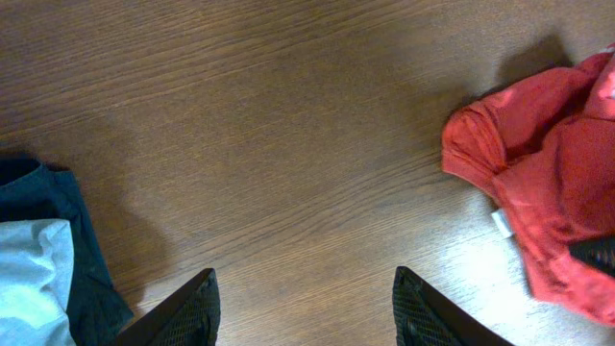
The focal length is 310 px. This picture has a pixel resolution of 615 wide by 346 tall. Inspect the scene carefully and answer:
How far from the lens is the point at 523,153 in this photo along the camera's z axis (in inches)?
11.73

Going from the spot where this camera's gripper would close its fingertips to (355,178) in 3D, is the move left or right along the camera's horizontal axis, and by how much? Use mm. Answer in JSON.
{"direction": "right", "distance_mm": 46}

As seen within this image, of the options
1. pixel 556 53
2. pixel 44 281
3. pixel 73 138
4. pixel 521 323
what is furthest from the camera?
pixel 521 323

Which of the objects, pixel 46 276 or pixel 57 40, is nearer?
pixel 46 276

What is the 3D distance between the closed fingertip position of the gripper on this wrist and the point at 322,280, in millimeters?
233

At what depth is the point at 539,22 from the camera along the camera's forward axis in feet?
0.975

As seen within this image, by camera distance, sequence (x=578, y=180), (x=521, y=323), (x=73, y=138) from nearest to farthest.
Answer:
(x=578, y=180)
(x=73, y=138)
(x=521, y=323)

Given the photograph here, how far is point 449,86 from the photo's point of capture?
11.74 inches

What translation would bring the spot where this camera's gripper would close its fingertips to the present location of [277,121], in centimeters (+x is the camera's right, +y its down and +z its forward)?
(-2.8, -8.1, 19.1)

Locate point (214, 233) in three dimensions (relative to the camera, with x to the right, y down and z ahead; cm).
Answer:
(-9.0, 5.7, 29.7)

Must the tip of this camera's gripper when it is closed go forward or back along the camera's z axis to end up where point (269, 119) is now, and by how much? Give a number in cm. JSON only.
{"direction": "forward", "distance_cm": 19.0}

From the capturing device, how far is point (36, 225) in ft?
0.723

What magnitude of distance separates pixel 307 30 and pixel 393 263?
24.2 cm

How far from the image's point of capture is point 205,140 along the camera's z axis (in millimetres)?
283

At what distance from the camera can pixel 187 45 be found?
0.881ft

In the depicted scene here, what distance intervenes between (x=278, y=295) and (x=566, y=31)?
38.5cm

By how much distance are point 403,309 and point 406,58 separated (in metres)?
0.258

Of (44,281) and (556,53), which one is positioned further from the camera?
(556,53)

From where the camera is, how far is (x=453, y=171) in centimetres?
31.0

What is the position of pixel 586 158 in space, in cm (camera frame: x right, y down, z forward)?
(21.7, -1.2, 24.1)

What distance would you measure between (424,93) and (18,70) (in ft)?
1.162

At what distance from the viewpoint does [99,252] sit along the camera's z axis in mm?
285

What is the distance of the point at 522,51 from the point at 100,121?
0.398m

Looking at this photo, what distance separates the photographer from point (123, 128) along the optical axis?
27.4 centimetres

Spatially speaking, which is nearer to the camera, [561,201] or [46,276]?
[46,276]

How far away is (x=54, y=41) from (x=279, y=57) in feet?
0.613

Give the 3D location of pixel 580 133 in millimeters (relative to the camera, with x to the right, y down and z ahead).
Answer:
(219, -33, 248)
